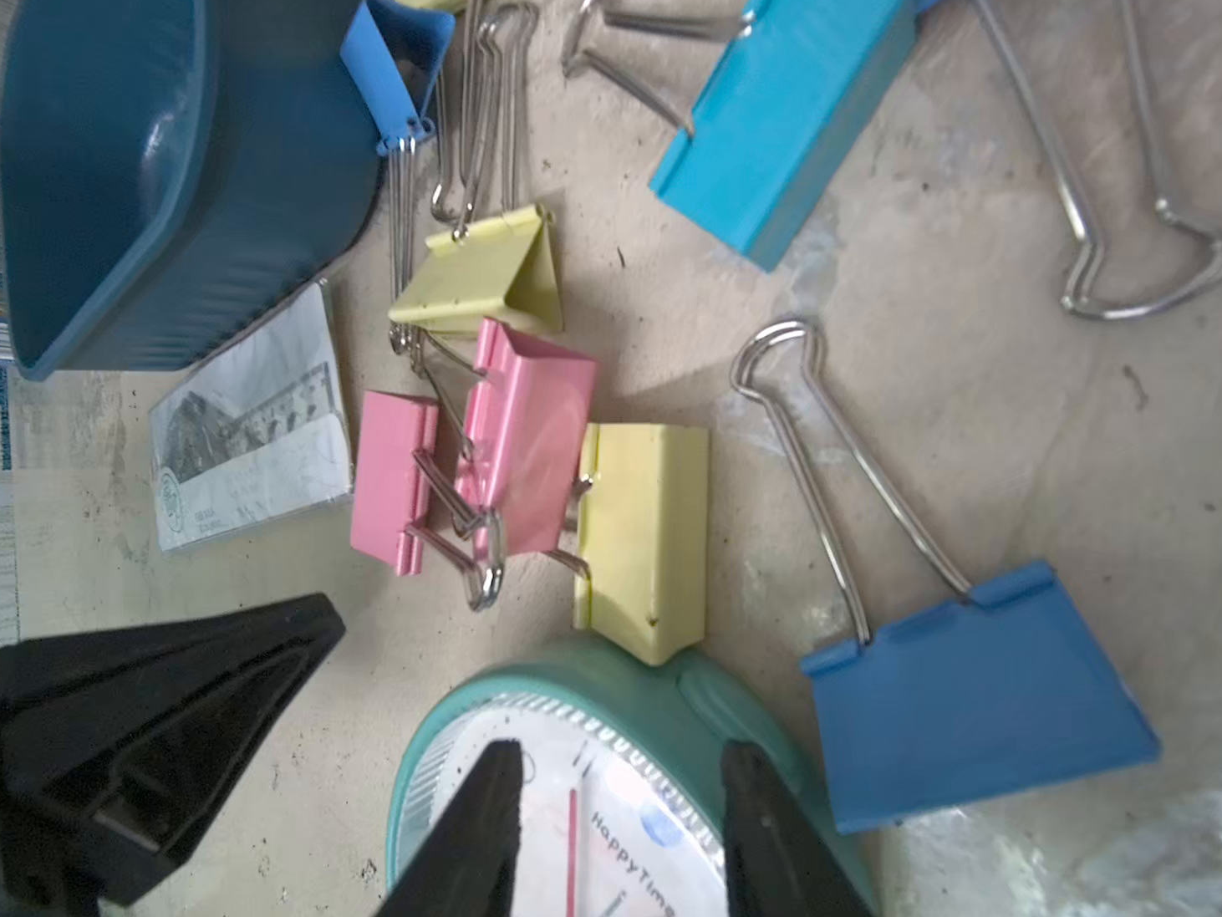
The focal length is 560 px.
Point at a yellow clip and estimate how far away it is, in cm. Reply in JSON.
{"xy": [644, 536], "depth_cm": 13.2}
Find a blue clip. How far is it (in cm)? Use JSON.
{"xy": [975, 700], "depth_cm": 10.0}
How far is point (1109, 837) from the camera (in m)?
0.10
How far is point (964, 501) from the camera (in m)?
0.12
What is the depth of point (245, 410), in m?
0.29
